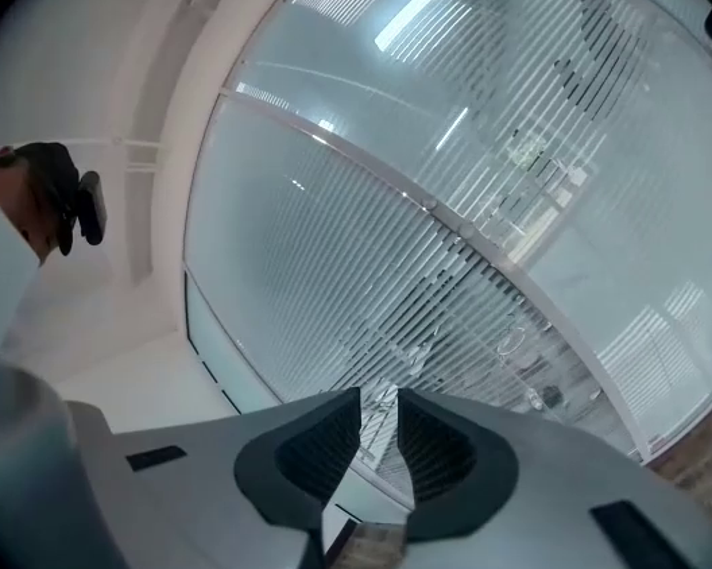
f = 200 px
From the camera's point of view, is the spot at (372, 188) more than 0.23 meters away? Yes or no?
Yes.
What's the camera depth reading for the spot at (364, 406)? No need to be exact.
0.62 meters.
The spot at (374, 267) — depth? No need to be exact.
0.48 meters.
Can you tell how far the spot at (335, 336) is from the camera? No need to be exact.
0.60 meters.
